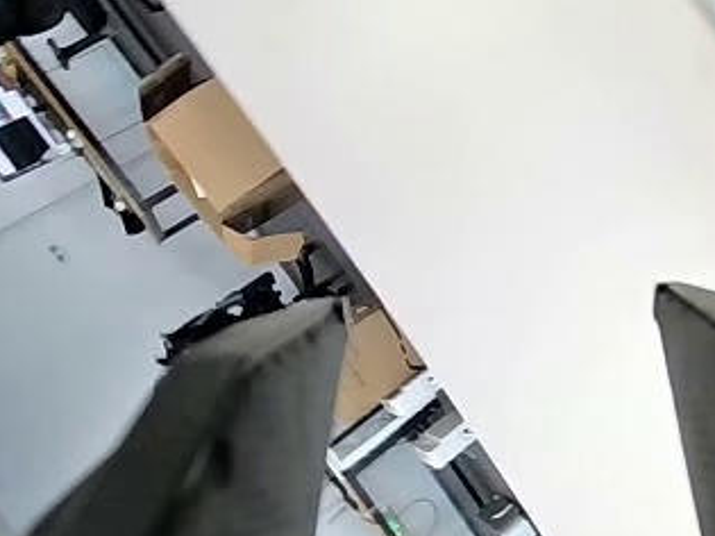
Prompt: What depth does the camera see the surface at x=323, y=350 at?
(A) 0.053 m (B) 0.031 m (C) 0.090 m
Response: (C) 0.090 m

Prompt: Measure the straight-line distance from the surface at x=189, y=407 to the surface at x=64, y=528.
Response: 0.014 m

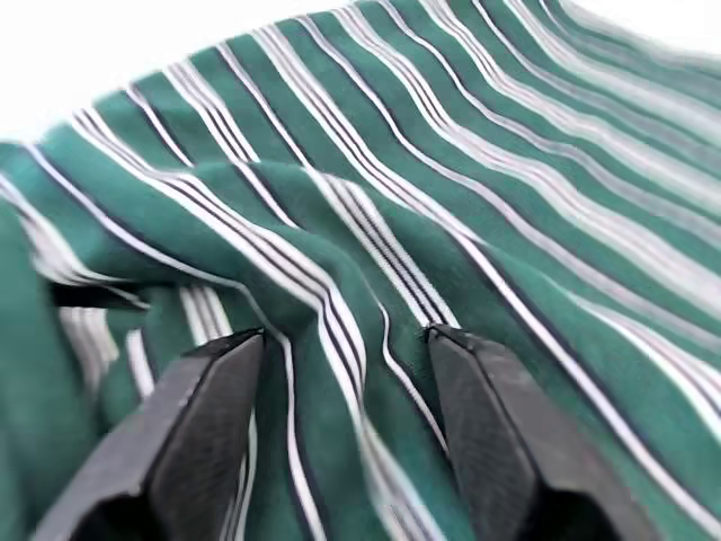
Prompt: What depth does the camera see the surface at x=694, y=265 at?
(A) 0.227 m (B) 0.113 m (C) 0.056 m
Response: (B) 0.113 m

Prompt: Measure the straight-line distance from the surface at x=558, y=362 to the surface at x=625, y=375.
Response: 0.017 m

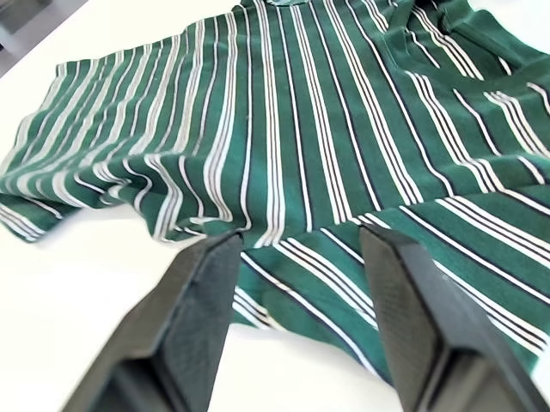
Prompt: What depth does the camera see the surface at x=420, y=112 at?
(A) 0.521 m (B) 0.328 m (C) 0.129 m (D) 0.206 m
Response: (D) 0.206 m

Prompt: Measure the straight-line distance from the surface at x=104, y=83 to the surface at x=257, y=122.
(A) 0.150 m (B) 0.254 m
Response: (B) 0.254 m

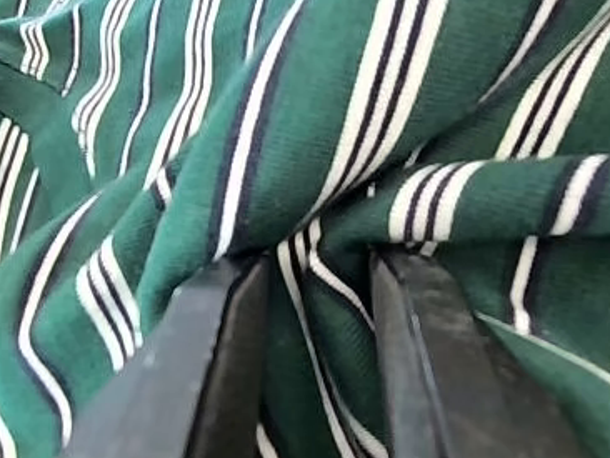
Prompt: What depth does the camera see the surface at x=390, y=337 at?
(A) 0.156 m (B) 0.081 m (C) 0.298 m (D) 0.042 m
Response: (B) 0.081 m

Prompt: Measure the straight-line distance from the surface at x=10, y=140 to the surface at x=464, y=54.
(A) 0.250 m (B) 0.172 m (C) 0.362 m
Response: (B) 0.172 m

